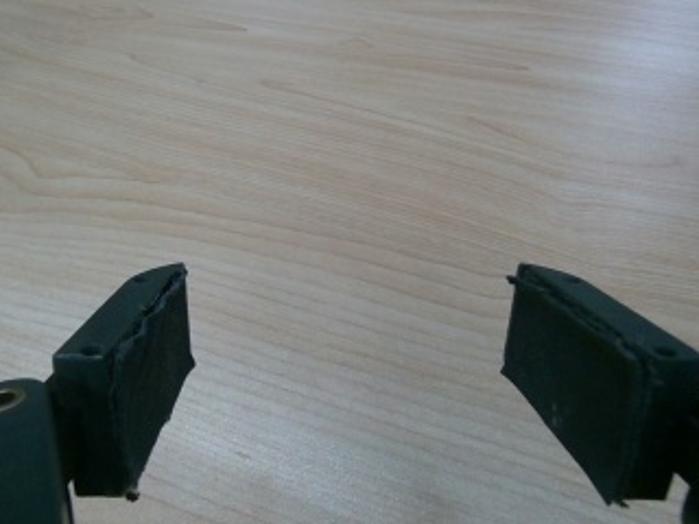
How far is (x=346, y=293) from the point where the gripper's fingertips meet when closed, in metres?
0.070

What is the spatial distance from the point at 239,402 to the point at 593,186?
17.9 cm

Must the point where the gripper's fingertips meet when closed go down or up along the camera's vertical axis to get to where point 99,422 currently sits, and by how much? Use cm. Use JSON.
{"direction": "down", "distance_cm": 1.6}

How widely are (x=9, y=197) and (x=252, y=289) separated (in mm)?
130

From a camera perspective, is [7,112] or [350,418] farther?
[7,112]

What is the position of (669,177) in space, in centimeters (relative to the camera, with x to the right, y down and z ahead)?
(14.4, -3.8, 22.7)

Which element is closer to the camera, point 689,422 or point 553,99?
point 689,422

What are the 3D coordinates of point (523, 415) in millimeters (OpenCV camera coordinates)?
(55, 49, 157)

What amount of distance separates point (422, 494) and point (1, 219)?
20.6 centimetres

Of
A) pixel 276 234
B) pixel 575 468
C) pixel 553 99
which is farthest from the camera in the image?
pixel 553 99

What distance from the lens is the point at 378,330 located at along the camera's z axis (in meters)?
0.174

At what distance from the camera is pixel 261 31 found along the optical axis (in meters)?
0.302

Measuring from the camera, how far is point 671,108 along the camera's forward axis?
0.852ft

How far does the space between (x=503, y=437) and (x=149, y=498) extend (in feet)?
0.359

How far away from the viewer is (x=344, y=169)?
0.225 meters

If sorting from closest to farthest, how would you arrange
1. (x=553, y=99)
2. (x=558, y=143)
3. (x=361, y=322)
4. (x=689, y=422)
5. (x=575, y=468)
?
(x=689, y=422)
(x=575, y=468)
(x=361, y=322)
(x=558, y=143)
(x=553, y=99)

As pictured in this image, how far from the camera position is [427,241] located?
0.656ft

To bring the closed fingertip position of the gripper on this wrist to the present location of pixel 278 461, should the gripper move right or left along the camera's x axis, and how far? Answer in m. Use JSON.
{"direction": "left", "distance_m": 0.021}

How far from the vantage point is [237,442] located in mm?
147

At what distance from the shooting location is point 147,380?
0.242 feet

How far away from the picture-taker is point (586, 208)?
214 millimetres

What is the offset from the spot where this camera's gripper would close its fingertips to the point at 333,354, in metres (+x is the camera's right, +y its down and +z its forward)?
(-0.005, 0.026, 0.054)

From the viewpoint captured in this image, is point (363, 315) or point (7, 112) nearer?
point (363, 315)

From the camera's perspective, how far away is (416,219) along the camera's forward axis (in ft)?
0.679

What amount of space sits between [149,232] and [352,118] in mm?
118

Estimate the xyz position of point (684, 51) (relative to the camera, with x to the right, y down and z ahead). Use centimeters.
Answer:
(19.4, -12.3, 29.4)
